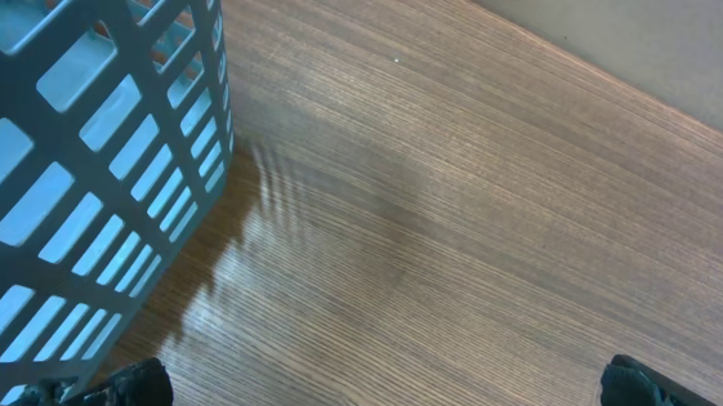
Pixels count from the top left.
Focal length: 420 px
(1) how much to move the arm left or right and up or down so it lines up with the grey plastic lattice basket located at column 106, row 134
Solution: 3.9 inches to the left, 1.5 inches up.
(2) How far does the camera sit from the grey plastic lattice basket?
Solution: Roughly 5.8 inches.
